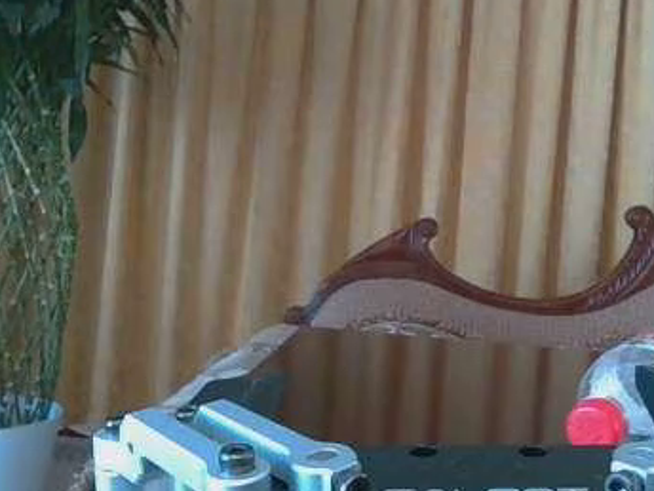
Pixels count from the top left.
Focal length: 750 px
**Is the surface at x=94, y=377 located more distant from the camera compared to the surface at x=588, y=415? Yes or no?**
yes

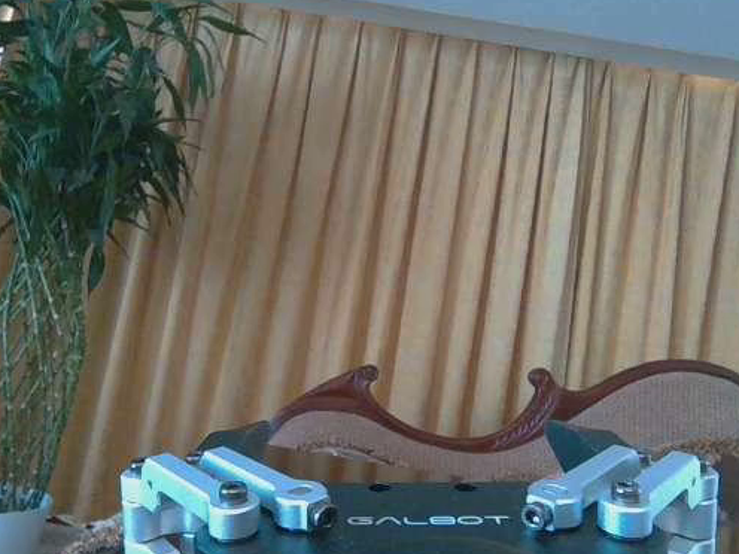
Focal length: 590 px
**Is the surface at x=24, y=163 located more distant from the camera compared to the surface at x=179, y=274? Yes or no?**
no

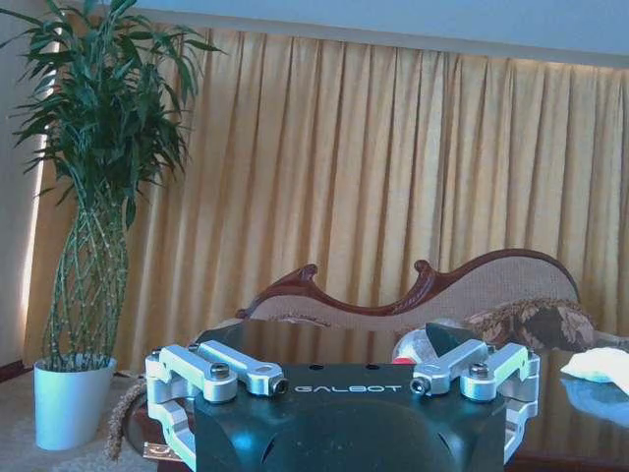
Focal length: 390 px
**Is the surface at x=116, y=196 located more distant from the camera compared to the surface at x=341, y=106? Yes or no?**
no

